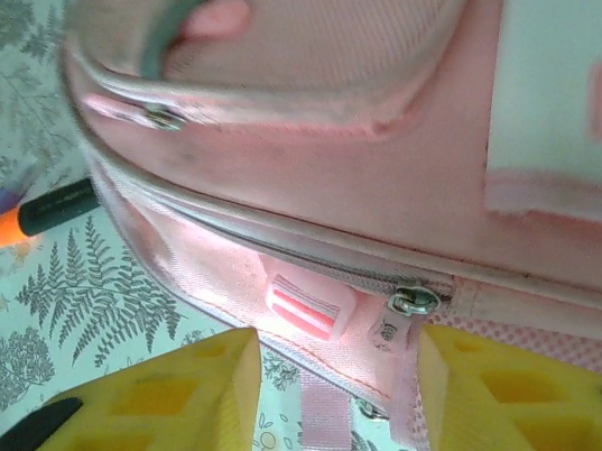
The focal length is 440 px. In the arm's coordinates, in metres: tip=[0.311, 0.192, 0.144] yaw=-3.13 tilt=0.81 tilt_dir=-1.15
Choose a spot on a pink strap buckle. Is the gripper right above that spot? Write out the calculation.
Pink strap buckle: pixel (303, 307)
Going straight down, the gripper lands at: (402, 335)
Gap right in the picture ≈ -0.036 m
Gap up in the picture ≈ 0.009 m
Picture right, in the arm's axes = (cos(yaw), sin(yaw)) = (cos(-3.13), sin(-3.13)) = (-1.000, -0.012)
Picture up, in the arm's axes = (-sin(yaw), cos(yaw)) = (0.012, -1.000)
Move = gap right × picture right + gap up × picture up = -0.036 × (-1.000, -0.012) + 0.009 × (0.012, -1.000) = (0.036, -0.009) m
Target = tip + move = (0.311, 0.192) + (0.036, -0.009) = (0.347, 0.183) m
Length of the move = √(0.036² + (-0.009)²) = 0.037 m
Lined up (within 0.02 m)? 0.037 ≥ 0.02, so no
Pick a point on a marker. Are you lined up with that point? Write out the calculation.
Marker: pixel (51, 209)
Going straight down, the gripper lands at: (402, 335)
Gap right in the picture ≈ -0.273 m
Gap up in the picture ≈ 0.083 m
Picture right, in the arm's axes = (cos(yaw), sin(yaw)) = (cos(-3.13), sin(-3.13)) = (-1.000, -0.012)
Picture up, in the arm's axes = (-sin(yaw), cos(yaw)) = (0.012, -1.000)
Move = gap right × picture right + gap up × picture up = -0.273 × (-1.000, -0.012) + 0.083 × (0.012, -1.000) = (0.274, -0.080) m
Target = tip + move = (0.311, 0.192) + (0.274, -0.080) = (0.585, 0.112) m
Length of the move = √(0.274² + (-0.080)²) = 0.285 m
Lined up (within 0.02 m)? 0.285 ≥ 0.02, so no
